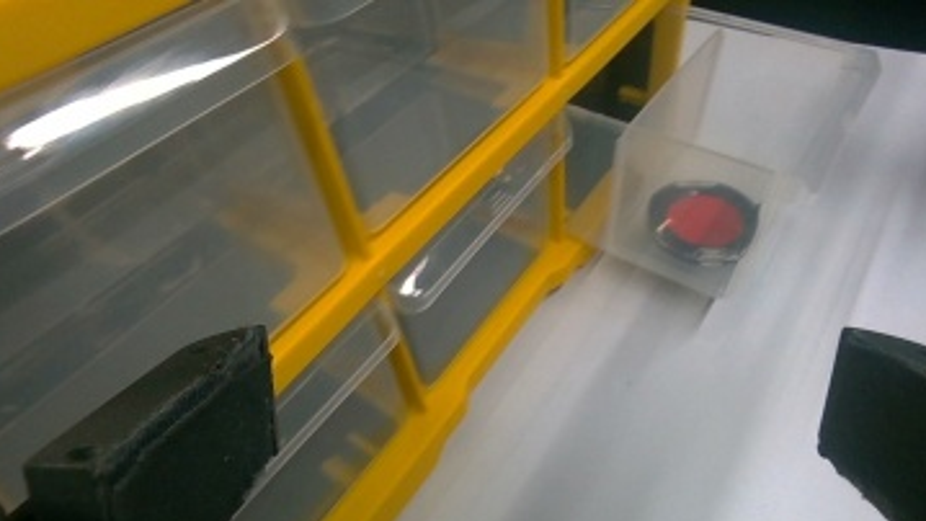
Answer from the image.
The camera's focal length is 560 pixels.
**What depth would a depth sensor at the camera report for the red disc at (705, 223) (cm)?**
Approximately 24.8 cm

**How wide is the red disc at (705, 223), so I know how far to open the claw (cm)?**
Approximately 3.2 cm

